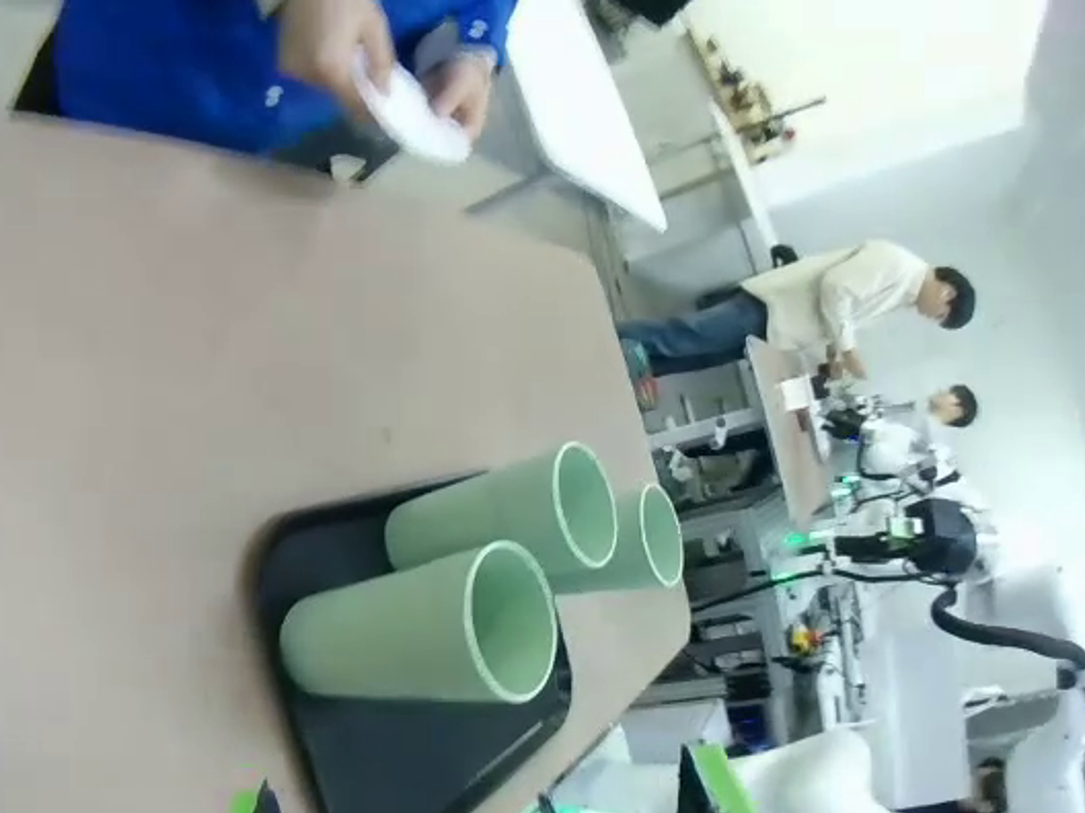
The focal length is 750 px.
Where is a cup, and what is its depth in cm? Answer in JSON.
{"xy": [459, 627], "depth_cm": 36.6}
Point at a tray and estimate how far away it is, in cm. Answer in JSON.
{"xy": [399, 770], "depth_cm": 51.5}
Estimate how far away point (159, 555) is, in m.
0.396
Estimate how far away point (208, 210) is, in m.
0.472
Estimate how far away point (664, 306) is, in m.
4.417
